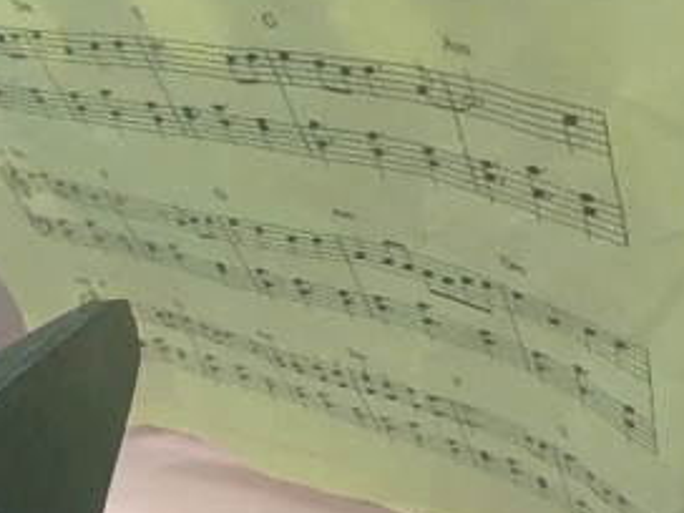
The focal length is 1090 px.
The depth of point <111, 99> is 21 centimetres.
Point <423, 132> appears at a camera distance of 16 centimetres.
Relative to the camera, point <426, 491> sits at a depth of 25 centimetres.
The z-distance from the camera to point <383, 484> is 26 centimetres.
The estimated depth of point <295, 99> from the camera is 17 centimetres.
Point <557, 416> lies at roughly 19 centimetres from the camera.
From the lens, point <308, 79> is about 17 centimetres away.
